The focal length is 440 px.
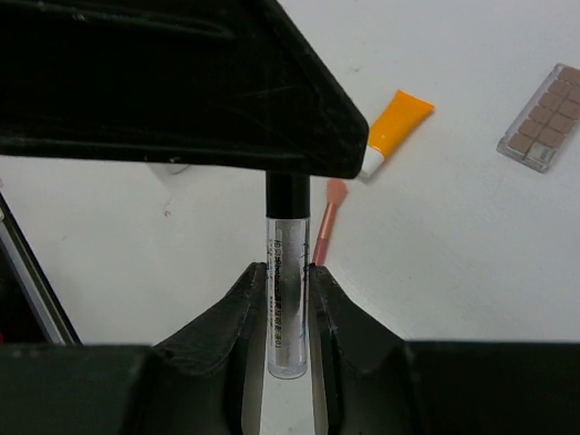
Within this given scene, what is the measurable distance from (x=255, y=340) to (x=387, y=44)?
19.83 inches

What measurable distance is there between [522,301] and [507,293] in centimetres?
1.3

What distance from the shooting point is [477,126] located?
449 mm

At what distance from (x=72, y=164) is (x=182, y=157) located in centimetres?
49.0

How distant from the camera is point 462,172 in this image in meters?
0.428

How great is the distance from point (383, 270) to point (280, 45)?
13.15 inches

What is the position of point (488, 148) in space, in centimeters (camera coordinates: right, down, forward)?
(19.9, -6.9, 43.5)

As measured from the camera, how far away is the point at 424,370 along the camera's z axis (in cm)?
3.2

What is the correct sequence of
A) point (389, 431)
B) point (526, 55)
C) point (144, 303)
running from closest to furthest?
point (389, 431) < point (144, 303) < point (526, 55)

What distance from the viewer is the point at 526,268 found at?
1.233 ft

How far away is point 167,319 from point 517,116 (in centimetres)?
39.6

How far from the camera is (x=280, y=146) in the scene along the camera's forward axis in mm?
88

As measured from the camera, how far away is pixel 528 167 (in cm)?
41.9

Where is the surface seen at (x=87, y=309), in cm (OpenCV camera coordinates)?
(-19.7, 8.9, 42.3)

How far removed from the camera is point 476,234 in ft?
1.302

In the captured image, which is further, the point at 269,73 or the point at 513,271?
the point at 513,271

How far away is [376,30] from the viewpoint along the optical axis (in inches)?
21.12

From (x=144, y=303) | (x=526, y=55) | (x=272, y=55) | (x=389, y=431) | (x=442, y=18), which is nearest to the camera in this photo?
(x=389, y=431)

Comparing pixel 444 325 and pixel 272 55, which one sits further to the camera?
pixel 444 325

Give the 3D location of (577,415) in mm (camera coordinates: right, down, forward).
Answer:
(20, 14, 30)

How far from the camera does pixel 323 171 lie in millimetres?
92

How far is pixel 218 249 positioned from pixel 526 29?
430 mm

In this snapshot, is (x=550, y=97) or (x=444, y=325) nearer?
(x=444, y=325)
